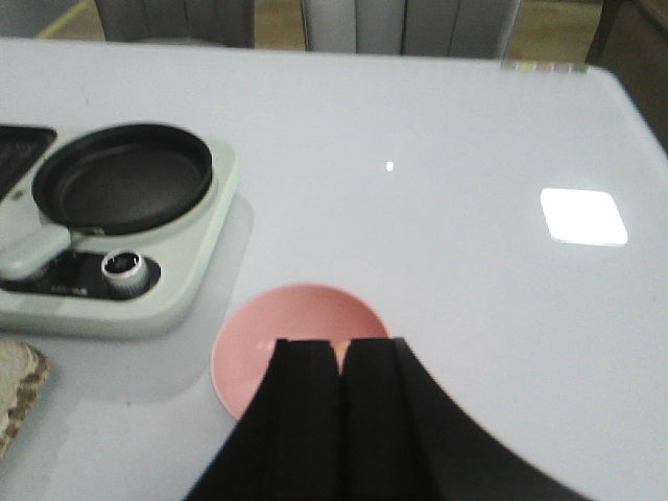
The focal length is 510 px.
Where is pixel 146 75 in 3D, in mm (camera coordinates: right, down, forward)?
(-284, -251, 798)

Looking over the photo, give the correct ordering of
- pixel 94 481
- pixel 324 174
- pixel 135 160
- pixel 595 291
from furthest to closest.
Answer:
1. pixel 324 174
2. pixel 135 160
3. pixel 595 291
4. pixel 94 481

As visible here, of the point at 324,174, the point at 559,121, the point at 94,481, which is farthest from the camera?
the point at 559,121

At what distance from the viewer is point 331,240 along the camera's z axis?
545 mm

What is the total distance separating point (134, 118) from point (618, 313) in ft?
2.06

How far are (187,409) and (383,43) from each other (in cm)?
108.3

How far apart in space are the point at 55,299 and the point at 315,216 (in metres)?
0.27

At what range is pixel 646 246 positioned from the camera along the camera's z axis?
0.54m

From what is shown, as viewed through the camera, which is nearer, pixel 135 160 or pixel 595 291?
pixel 595 291

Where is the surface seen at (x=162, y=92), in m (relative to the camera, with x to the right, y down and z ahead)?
(-0.248, -0.215, 0.760)

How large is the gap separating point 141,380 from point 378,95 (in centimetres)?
51.9

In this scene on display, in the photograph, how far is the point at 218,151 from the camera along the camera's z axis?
556 millimetres

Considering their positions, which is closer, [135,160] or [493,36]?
[135,160]

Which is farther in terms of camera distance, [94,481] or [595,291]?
[595,291]

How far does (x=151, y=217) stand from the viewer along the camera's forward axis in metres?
0.46

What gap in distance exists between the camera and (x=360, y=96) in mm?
756

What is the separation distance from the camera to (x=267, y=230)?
0.56 m

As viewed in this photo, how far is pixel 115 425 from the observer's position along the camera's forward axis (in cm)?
40.2

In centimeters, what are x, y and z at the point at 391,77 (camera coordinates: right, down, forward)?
(9.5, -25.0, 80.1)

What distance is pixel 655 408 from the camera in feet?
1.36

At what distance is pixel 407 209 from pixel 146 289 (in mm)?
295

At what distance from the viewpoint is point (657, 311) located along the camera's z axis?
48.2cm

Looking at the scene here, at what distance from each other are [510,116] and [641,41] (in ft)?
3.13
